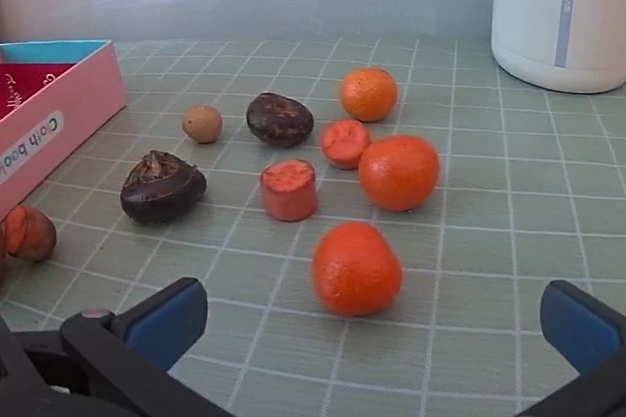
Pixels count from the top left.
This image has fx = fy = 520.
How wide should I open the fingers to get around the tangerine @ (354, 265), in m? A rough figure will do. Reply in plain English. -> The tangerine @ (354, 265) has a width of 0.04 m.
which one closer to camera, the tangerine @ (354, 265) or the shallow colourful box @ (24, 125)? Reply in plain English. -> Of the shallow colourful box @ (24, 125) and the tangerine @ (354, 265), the one nearer the lens is the tangerine.
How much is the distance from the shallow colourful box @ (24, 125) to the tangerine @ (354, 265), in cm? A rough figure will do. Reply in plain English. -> The shallow colourful box @ (24, 125) and the tangerine @ (354, 265) are 26 cm apart.
